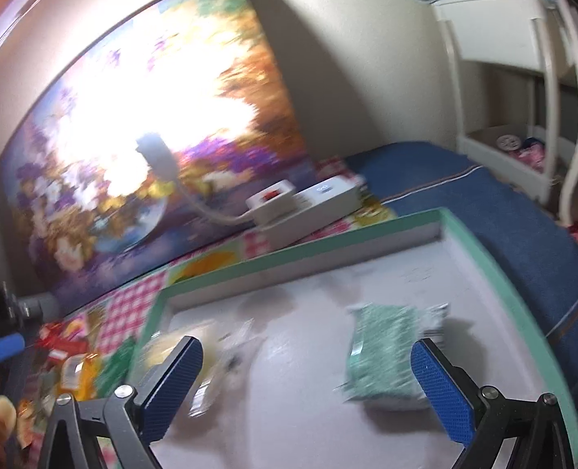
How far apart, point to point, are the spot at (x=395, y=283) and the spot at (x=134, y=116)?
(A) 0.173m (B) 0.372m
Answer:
B
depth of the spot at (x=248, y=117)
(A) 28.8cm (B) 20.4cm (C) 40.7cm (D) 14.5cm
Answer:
A
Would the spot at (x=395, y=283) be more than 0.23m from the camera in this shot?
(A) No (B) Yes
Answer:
A
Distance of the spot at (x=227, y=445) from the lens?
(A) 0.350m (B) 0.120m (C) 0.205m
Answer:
B
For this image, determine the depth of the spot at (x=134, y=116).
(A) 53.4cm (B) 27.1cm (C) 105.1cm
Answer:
B
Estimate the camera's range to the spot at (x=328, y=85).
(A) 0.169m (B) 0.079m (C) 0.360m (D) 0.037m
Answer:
C
